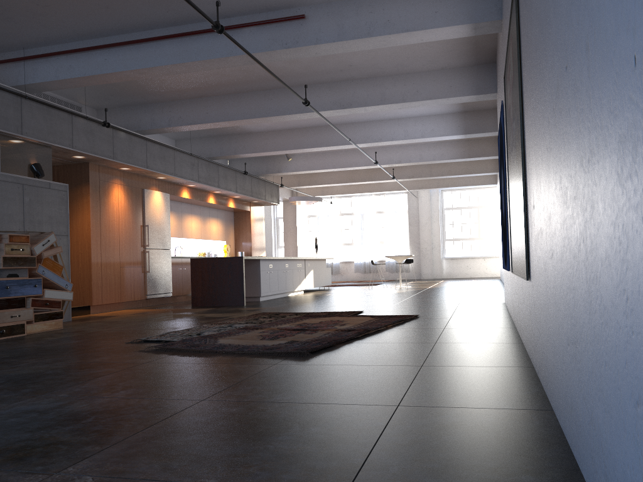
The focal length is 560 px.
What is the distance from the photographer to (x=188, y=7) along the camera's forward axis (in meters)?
6.86

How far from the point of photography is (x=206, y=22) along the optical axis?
7.26 m

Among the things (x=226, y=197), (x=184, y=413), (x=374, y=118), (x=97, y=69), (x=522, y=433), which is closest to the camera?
(x=522, y=433)

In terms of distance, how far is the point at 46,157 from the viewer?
8.46m

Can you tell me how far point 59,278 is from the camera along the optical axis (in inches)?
295

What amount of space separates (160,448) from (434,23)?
579cm

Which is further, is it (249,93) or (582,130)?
(249,93)

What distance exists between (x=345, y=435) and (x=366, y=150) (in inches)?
541

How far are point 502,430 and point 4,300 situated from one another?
6.42 metres

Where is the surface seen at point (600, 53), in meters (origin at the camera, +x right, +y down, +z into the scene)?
(0.62, -0.48, 1.35)

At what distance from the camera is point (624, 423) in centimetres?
125

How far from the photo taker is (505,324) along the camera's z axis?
6259 mm

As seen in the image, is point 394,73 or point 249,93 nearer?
point 394,73

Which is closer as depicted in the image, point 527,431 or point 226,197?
point 527,431

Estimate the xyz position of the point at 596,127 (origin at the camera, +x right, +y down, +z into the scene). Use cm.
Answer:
(65, -32, 143)

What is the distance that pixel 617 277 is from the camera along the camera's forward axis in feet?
4.15

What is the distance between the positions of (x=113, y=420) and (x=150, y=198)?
31.3 ft

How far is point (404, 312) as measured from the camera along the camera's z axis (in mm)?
8095

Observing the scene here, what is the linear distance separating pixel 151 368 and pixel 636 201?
3.85 m

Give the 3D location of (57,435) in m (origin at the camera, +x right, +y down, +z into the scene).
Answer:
(-1.31, 0.83, 2.54)

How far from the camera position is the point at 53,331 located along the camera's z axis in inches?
284

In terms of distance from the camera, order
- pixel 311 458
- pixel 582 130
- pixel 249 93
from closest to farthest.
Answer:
pixel 582 130 → pixel 311 458 → pixel 249 93

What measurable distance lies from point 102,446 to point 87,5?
6.15 m
